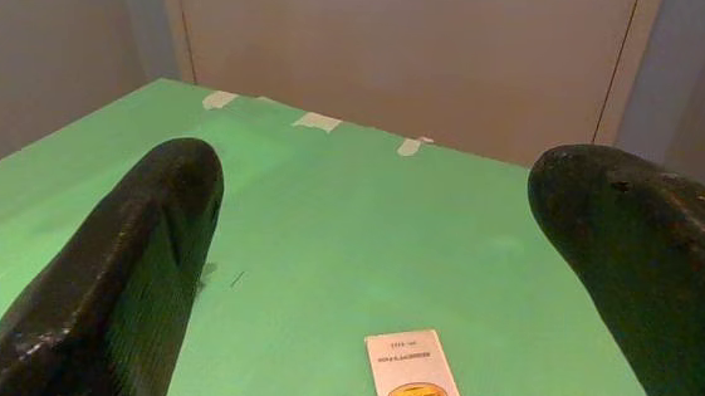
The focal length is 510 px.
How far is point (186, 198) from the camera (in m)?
0.082
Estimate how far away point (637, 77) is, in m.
0.901
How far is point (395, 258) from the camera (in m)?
0.408
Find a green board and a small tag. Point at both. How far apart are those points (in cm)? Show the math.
Green board: at (349, 240), depth ~ 42.6 cm
Small tag: at (416, 391), depth ~ 30.9 cm
Gap across the image ~ 7.6 cm
Depth gap = 42.6 - 30.9 = 11.7 cm
Straight-line distance = sqrt(gap across the image**2 + depth gap**2) = sqrt(7.6**2 + 11.7**2) = 14.0 cm
